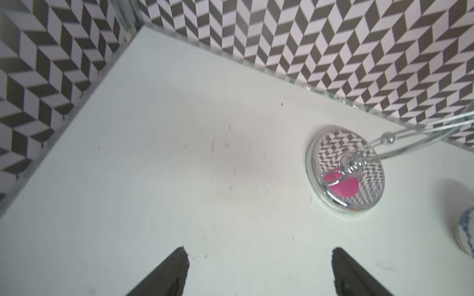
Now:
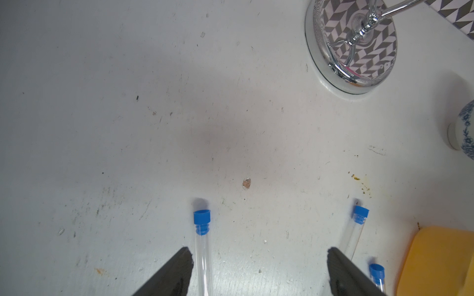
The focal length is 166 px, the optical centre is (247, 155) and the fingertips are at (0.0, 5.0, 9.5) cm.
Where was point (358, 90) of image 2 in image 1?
[356, 212]
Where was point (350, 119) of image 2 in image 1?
[354, 239]
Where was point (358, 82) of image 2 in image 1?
[354, 208]
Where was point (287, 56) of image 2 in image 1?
[292, 189]
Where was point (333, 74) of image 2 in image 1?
[333, 202]
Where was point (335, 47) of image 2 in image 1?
[330, 180]
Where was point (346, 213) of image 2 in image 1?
out of view
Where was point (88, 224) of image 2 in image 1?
out of view
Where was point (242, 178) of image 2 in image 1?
out of view
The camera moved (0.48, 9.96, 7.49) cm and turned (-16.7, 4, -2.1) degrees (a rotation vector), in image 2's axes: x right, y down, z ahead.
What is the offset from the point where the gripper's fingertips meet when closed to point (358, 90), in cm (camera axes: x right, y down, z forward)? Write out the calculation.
In image 1: (356, 212)
Lens distortion: small, but non-square pixels can throw off triangulation
Depth by eye ≈ 23.9 cm
Right of the camera ≈ 16.0 cm
Down from the camera ≈ -8.8 cm
Offset = (right, down, depth) - fingertips = (16.0, -8.8, 23.9) - (0.0, 5.0, 9.5) = (16.0, -13.8, 14.4) cm
Between the fingers? no
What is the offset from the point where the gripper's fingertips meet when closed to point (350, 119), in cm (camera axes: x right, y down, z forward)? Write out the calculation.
In image 1: (354, 239)
Lens distortion: small, but non-square pixels can throw off triangulation
Depth by eye ≈ 24.4 cm
Right of the camera ≈ 15.1 cm
Down from the camera ≈ -4.9 cm
Offset = (right, down, depth) - fingertips = (15.1, -4.9, 24.4) - (0.0, 5.0, 9.5) = (15.1, -9.9, 14.9) cm
Between the fingers? no
